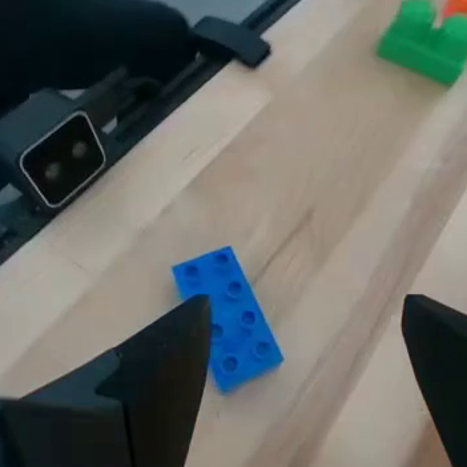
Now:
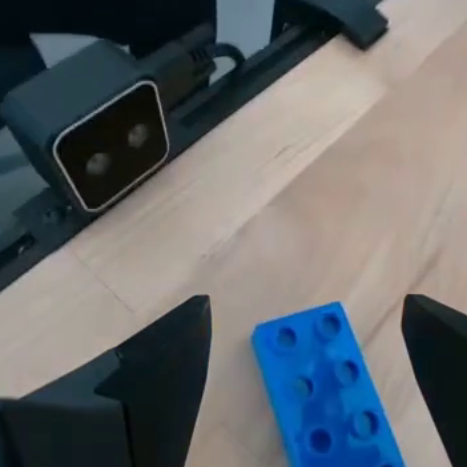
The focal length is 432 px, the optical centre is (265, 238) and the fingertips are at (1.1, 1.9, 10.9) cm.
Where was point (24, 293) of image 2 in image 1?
[8, 272]
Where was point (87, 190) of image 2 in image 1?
[48, 191]
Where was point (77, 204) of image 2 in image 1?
[42, 202]
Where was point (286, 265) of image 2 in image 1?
[199, 228]
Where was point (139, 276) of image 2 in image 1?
[92, 248]
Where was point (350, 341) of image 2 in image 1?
[236, 269]
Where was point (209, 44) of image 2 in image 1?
[125, 81]
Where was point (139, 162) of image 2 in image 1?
[84, 169]
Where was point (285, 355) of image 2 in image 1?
[191, 283]
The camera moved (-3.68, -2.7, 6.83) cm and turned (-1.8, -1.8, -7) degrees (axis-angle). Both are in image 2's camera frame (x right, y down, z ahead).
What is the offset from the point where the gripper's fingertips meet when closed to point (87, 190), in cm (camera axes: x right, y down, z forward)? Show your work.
In image 1: (48, 191)
Lens distortion: small
With the camera's turn undone = (48, 191) rotated by (1.8, 1.8, 7) degrees = (72, 153)
Parallax in y = 153 - 190 = -37 px
Pixels from centre = 153 - 238 = -85 px
Depth = (focal length × move down - pixels from centre × move ahead) / parallax = (432 × (-2.7) - (-85) × 6.83) / (-37) = (-1166.4 - (-580.55)) / (-37) = -585.85 / (-37) = 15.8 cm
Right of the camera = (x - centre x) × depth / focal length = (87 - 265) × 15.8 / 432 = -6.5 cm
Down from the camera = (y - centre y) × depth / focal length = (190 - 238) × 15.8 / 432 = -1.8 cm
Offset = (right, down, depth) - fingertips = (-6.5, -1.8, 15.8) - (1.1, 1.9, 10.9) = (-7.6, -3.7, 4.9) cm
Is that point where the fingertips would close? no
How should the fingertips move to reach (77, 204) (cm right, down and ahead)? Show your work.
In image 1: (42, 202)
Lens distortion: small
With the camera's turn undone = (42, 202) rotated by (1.8, 1.8, 7) degrees = (65, 163)
Parallax in y = 163 - 204 = -41 px
Pixels from centre = 163 - 238 = -75 px
Depth = (focal length × move down - pixels from centre × move ahead) / parallax = (432 × (-2.7) - (-75) × 6.83) / (-41) = (-1166.4 - (-512.25)) / (-41) = -654.15 / (-41) = 16.0 cm
Right of the camera = (x - centre x) × depth / focal length = (77 - 265) × 16.0 / 432 = -7.0 cm
Down from the camera = (y - centre y) × depth / focal length = (204 - 238) × 16.0 / 432 = -1.3 cm
Offset = (right, down, depth) - fingertips = (-7.0, -1.3, 16.0) - (1.1, 1.9, 10.9) = (-8.1, -3.2, 5.1) cm
Is that point where the fingertips would close? no
